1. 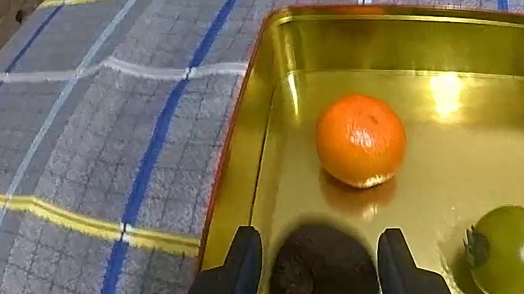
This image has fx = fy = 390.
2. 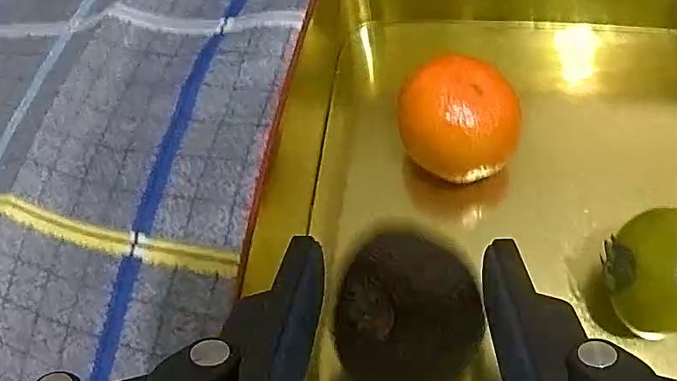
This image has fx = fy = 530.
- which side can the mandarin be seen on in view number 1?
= right
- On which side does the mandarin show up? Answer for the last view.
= right
